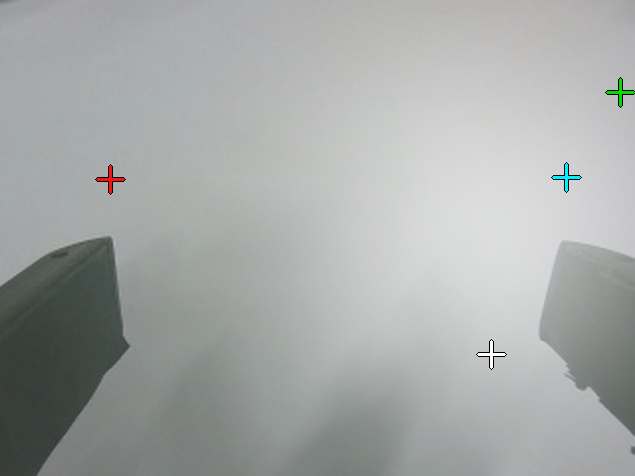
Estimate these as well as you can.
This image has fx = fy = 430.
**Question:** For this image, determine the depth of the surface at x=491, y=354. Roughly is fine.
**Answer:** Somewhere near 5 inches.

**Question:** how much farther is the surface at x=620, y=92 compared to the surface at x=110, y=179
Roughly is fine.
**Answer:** By about 3 inches.

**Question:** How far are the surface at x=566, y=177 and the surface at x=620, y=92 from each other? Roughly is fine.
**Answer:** Close to 3 inches.

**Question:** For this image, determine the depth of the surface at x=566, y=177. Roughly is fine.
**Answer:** Roughly 7 inches from the viewpoint.

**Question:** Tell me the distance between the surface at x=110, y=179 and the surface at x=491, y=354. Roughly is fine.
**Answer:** It's about 5 inches.

